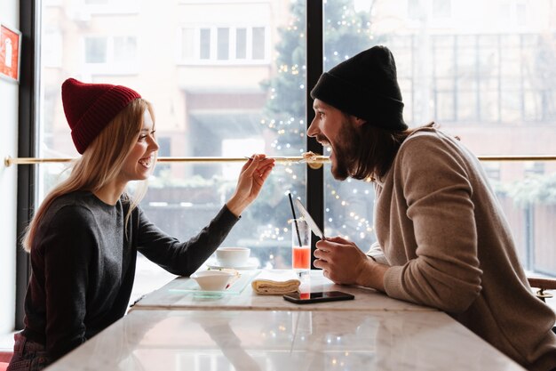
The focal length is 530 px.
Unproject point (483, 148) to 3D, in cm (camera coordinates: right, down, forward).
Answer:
(102, -19, 263)

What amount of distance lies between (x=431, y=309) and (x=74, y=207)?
2.95ft

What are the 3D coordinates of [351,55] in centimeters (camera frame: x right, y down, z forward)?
(38, -67, 272)

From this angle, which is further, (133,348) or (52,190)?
(52,190)

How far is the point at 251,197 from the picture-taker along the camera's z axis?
1813 mm

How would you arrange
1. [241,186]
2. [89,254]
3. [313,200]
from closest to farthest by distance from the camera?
1. [89,254]
2. [241,186]
3. [313,200]

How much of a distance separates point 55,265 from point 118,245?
320 millimetres

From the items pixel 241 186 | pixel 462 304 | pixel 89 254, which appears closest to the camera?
pixel 462 304

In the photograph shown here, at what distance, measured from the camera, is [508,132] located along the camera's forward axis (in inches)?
104

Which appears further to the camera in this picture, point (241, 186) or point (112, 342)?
point (241, 186)

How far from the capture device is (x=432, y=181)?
116 cm

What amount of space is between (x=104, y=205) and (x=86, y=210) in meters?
0.14

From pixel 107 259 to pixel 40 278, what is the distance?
0.17 metres

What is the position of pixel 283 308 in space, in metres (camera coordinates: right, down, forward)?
(0.01, 0.26, 1.12)

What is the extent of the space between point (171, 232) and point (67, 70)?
3.45ft

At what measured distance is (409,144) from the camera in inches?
50.1

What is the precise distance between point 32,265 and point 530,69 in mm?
2423

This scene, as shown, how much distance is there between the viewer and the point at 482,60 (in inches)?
105

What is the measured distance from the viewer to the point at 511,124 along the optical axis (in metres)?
2.65

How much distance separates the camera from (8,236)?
2.73 metres

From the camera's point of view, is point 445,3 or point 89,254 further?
point 445,3

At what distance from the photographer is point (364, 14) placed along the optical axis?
273cm

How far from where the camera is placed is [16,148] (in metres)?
2.77
